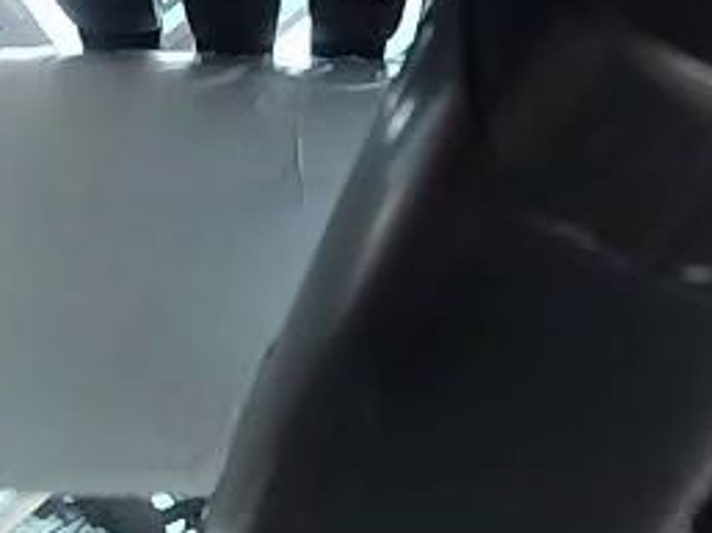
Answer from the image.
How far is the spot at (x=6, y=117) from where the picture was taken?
10.4 cm
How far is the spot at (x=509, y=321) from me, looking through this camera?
5.9 cm
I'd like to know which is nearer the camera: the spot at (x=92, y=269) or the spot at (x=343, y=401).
the spot at (x=343, y=401)
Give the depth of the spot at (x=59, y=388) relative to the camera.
10.2 cm
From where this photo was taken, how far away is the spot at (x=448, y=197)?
5.6 cm
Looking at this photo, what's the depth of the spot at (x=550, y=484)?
6.4 cm
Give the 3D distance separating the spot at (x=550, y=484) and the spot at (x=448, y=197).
2.3 cm
